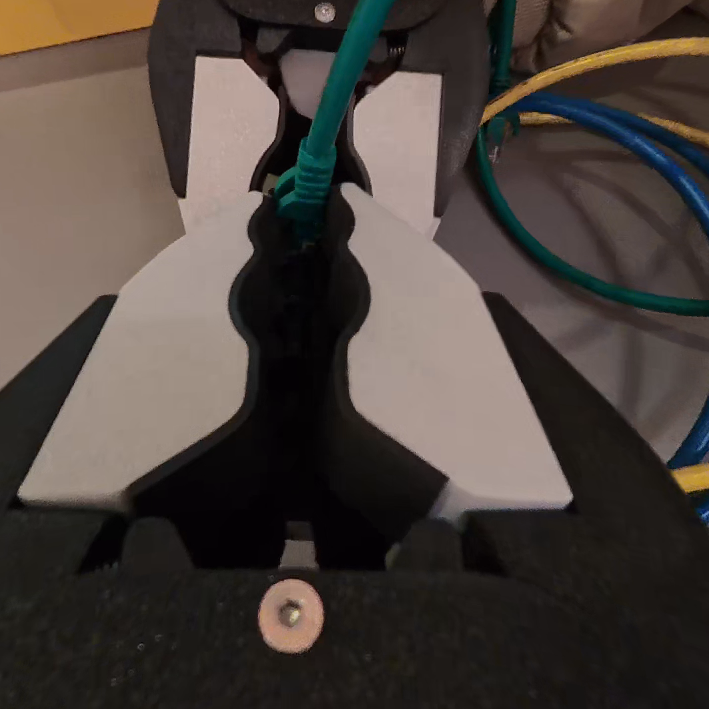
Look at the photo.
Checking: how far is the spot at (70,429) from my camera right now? Approximately 2.8 in.
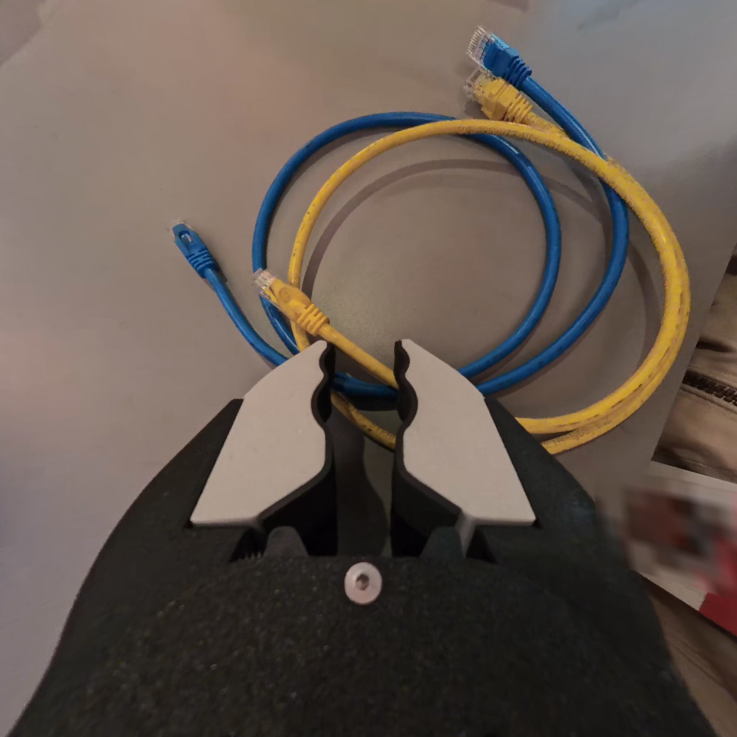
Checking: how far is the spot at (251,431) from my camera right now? Approximately 3.2 in.
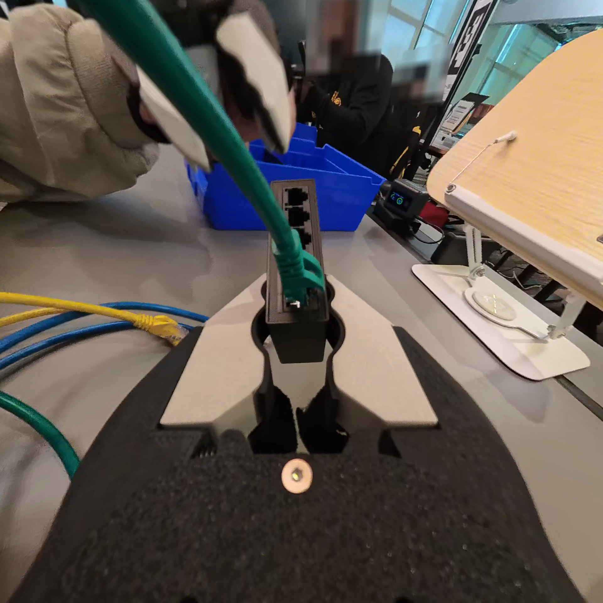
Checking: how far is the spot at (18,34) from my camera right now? Approximately 8.3 in.
